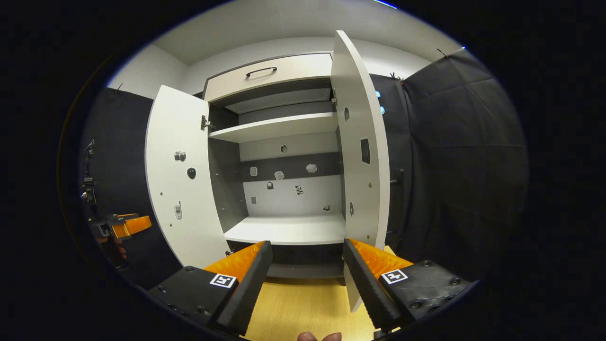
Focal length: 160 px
Which one is more distant from the lens: the closed drawer @ <270, 76> or the spot at <377, 184>?
closed drawer @ <270, 76>
How far off is the spot at <289, 61> from the closed drawer @ <270, 76>, in m? Leave out the unit.
0.064
The spot at <307, 290> and the spot at <180, 149>: which is further from the camera?
spot at <307, 290>
Please estimate how far the spot at <377, 184> lies from the spot at <196, 168>. Use m. Leave out the unit.
0.332
